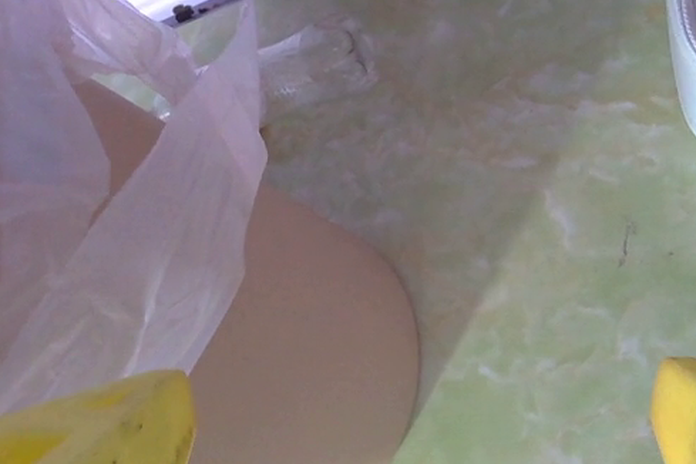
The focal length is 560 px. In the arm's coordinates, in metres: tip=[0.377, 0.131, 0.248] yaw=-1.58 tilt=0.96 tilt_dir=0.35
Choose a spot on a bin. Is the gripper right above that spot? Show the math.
Bin: pixel (306, 387)
Where the gripper would land: (627, 414)
Offset right in the picture: about -0.109 m
Offset up in the picture: about 0.011 m
Picture right, in the arm's axes = (cos(yaw), sin(yaw)) = (cos(-1.58), sin(-1.58)) = (-0.009, -1.000)
Picture up, in the arm's axes = (-sin(yaw), cos(yaw)) = (1.000, -0.009)
Move = offset right * picture right + offset up * picture up = -0.109 * (-0.009, -1.000) + 0.011 * (1.000, -0.009) = (0.012, 0.109) m
Target = tip + move = (0.377, 0.131) + (0.012, 0.109) = (0.389, 0.240) m
Distance to move = sqrt(0.012^2 + 0.109^2) = 0.110 m
Lined up (within 0.02 m)? 0.110 >= 0.02, so no
